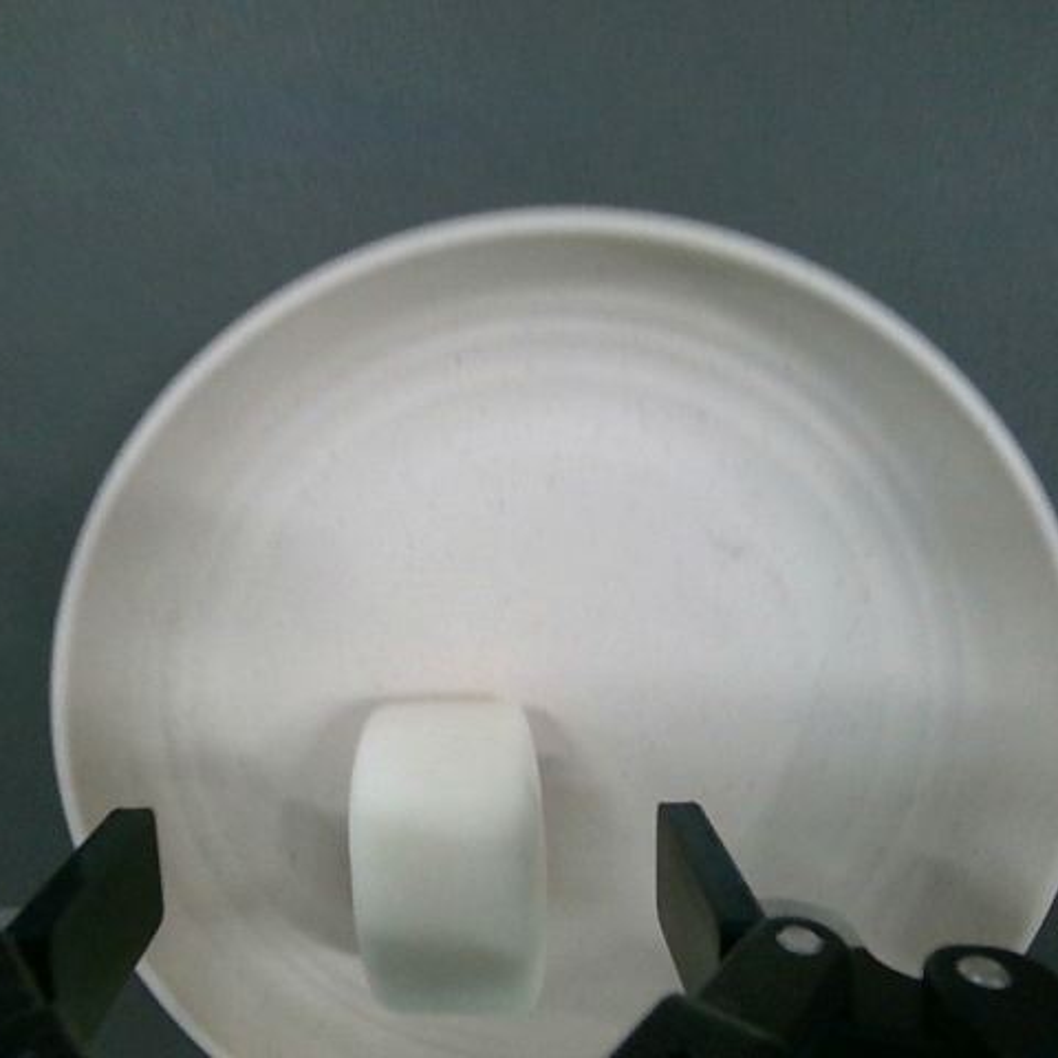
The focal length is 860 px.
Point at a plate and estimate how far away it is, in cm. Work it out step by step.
Location: (618, 472)
Edges: (56, 756), (1048, 505)
Span in pixels = √((1048 − 56)² + (756 − 505)²) = 1023 px
True span ≈ 19.6 cm
Depth = focal length × true span ÷ span in pixels = 860 × 19.6 ÷ 1023 = 16.5 cm
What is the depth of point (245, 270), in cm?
18.1
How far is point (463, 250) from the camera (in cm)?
15.5
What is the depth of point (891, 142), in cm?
16.7
